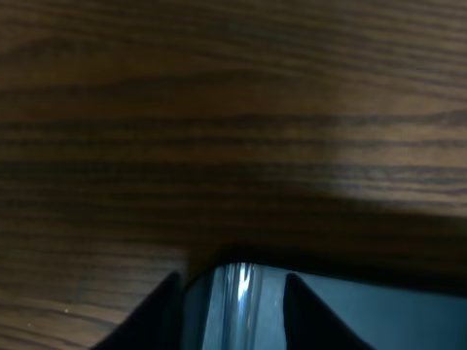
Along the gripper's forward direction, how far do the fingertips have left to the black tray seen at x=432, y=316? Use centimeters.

3.7

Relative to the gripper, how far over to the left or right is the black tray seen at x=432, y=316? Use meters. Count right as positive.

+0.093

